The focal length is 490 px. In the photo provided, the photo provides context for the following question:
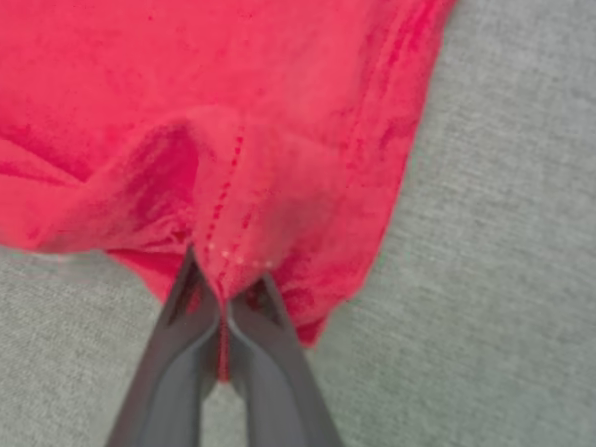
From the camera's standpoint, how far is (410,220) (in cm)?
14.0

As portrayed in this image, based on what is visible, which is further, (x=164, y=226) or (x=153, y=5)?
(x=153, y=5)

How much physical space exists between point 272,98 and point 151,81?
0.037m

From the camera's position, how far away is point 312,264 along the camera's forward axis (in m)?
0.128

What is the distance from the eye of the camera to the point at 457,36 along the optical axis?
0.495 ft

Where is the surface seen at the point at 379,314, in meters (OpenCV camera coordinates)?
(0.021, 0.024, 0.135)

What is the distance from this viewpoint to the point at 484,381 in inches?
5.23

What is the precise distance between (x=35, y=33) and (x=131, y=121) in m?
0.048

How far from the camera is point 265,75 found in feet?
0.467

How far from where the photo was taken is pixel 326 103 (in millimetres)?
139

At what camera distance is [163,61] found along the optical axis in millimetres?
144

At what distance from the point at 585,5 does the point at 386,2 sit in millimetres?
58

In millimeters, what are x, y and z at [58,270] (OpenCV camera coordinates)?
(-69, 14, 132)

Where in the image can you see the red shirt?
(28, 17)

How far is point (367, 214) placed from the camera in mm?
136

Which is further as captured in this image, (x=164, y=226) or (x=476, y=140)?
(x=476, y=140)
